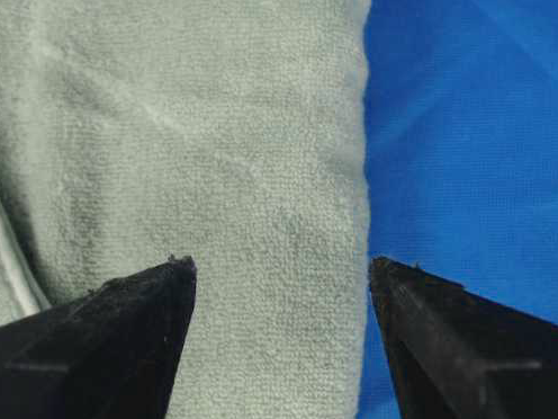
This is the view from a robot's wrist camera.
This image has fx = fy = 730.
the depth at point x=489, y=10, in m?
0.319 metres
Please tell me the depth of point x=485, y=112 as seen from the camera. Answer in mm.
309 millimetres
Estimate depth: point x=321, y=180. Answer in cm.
27.6 centimetres
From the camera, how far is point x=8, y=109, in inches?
11.4 inches
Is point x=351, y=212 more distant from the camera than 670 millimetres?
no
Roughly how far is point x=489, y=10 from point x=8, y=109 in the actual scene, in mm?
204 millimetres
